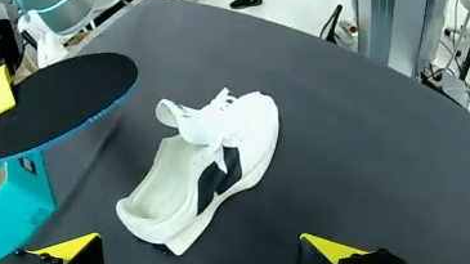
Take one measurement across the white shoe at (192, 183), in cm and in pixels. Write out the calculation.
True size ≈ 23.8 cm
Opposite edges: (167, 246), (229, 95)
Size in pixels = √((229 − 167)² + (246 − 95)²) = 163 px
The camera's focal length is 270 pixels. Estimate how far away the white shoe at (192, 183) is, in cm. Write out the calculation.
Distance from the camera = focal length × true size ÷ size in pixels = 270 × 23.8 ÷ 163 = 39.4 cm
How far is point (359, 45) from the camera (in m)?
0.798
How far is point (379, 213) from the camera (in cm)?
30.5
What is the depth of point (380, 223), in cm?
29.7
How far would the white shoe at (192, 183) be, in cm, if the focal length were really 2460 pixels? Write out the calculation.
Distance from the camera = focal length × true size ÷ size in pixels = 2460 × 23.8 ÷ 163 = 359.2 cm
